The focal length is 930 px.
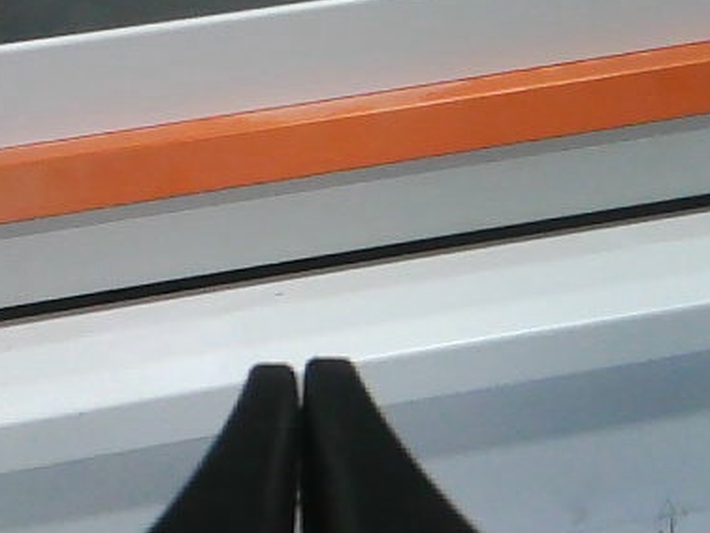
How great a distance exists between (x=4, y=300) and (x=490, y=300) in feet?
0.600

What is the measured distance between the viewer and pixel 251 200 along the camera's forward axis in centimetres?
34.2

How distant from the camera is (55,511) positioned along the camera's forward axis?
1.079ft

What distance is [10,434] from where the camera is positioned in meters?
0.303

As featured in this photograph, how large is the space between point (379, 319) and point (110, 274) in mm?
105

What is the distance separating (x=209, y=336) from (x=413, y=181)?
96mm

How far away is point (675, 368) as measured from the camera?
35.0cm

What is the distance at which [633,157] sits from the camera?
0.365 meters

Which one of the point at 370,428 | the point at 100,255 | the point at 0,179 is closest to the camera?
the point at 370,428

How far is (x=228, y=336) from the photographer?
328mm

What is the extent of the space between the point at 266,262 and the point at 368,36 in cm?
9.5

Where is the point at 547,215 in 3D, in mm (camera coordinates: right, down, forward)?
(76, -21, 373)

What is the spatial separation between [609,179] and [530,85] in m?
0.060

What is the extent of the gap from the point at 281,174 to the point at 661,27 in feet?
0.508

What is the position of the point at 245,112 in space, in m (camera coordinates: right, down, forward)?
(-0.040, -0.057, 0.334)

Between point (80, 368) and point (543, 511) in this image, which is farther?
point (543, 511)

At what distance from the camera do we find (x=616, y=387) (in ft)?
1.149

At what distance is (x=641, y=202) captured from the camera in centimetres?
37.8

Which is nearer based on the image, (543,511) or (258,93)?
(258,93)

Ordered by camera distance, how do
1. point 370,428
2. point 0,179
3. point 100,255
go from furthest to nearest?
point 100,255, point 0,179, point 370,428

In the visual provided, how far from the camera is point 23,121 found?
12.69 inches

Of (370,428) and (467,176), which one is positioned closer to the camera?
(370,428)

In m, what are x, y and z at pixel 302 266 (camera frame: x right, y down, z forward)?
(-0.021, 0.000, 0.365)
